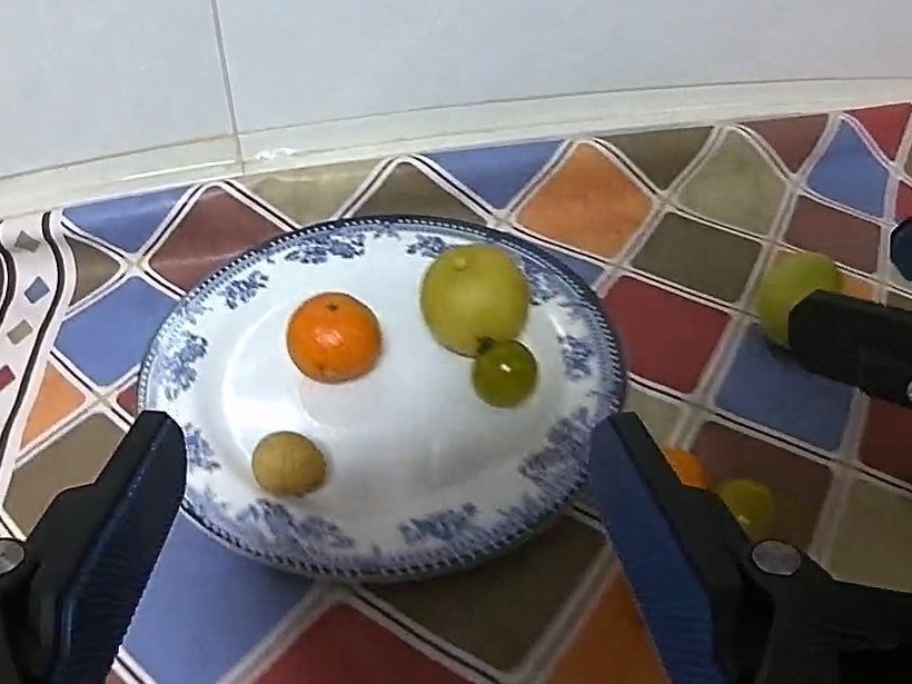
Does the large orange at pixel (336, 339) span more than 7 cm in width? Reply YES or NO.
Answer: NO
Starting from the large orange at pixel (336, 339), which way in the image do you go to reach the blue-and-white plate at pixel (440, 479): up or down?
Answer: down
